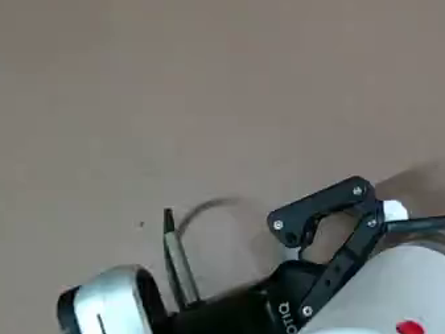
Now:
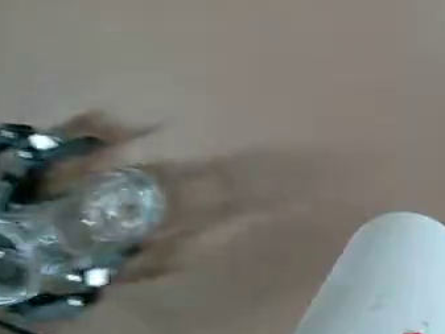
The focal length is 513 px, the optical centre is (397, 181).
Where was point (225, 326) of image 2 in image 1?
out of view
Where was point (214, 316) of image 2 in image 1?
out of view
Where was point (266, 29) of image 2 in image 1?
out of view
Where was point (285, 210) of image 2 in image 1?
out of view
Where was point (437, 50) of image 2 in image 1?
out of view
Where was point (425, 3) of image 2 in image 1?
out of view
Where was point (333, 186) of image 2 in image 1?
out of view
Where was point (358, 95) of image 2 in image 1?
out of view
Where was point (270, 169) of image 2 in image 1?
out of view
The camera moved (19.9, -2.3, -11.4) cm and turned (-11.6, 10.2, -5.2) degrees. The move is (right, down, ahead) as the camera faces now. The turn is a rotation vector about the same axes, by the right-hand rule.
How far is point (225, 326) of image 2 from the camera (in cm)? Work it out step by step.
Match in image 1: out of view, so can't triangulate
Depth ≈ 46.8 cm
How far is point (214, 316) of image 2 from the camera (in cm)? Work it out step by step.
Match in image 1: out of view, so can't triangulate
Depth ≈ 46.6 cm
